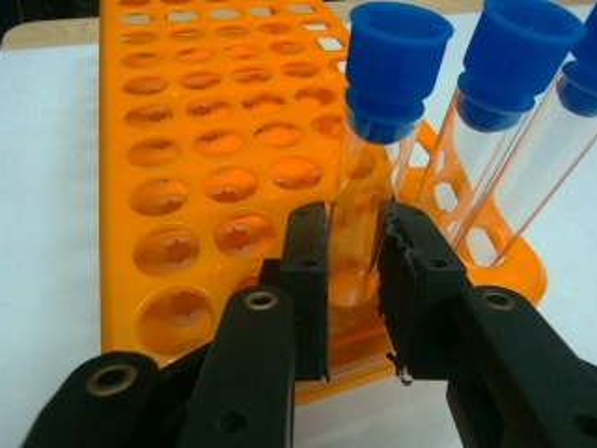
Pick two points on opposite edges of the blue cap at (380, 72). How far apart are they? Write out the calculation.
True size ≈ 1.3 cm
Edges: (345, 69), (435, 77)
Size in the image = √((435 − 345)² + (77 − 69)²) = 90 px
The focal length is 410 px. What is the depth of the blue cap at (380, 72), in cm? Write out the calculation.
Depth = focal length × true size / size in the image = 410 × 1.3 / 90 = 5.9 cm
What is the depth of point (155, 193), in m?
0.13
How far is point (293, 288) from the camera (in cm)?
7.7
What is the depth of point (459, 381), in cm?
7.4
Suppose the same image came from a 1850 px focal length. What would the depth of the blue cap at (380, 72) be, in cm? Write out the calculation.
Depth = focal length × true size / size in the image = 1850 × 1.3 / 90 = 26.7 cm
